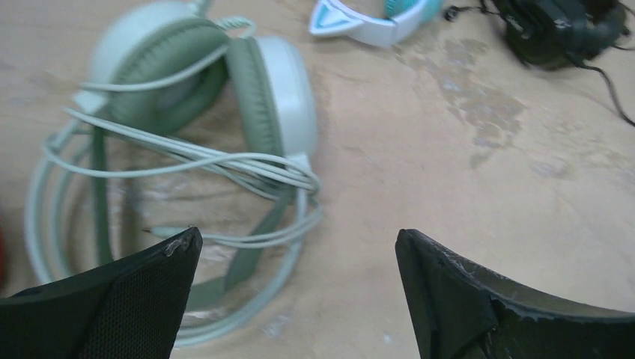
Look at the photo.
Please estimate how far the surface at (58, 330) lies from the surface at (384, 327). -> 22.8 centimetres or so.
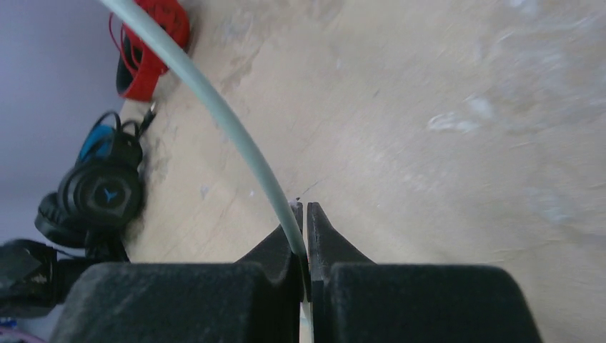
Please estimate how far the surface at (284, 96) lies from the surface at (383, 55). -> 10.9 centimetres or so.
